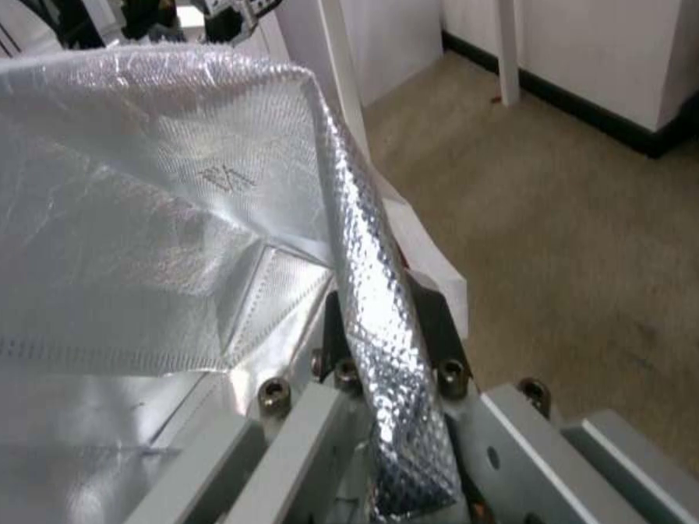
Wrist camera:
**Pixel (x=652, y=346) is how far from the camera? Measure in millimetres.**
682 millimetres

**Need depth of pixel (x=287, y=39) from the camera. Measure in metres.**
1.438 metres

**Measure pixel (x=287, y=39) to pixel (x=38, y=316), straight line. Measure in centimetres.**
140.3 centimetres

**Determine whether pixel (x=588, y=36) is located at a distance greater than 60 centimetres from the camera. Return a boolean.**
true

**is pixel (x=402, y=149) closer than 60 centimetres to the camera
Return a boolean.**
false

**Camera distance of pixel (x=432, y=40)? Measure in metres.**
1.540 metres

